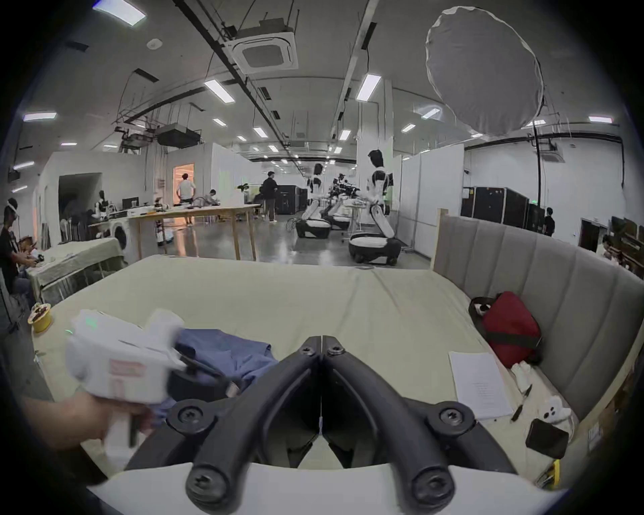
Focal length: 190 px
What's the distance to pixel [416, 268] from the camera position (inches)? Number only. 93.9
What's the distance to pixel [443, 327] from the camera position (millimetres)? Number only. 514
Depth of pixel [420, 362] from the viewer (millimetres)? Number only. 388
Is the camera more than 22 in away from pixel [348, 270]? Yes
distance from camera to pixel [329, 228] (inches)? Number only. 152.4
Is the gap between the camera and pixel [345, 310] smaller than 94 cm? Yes
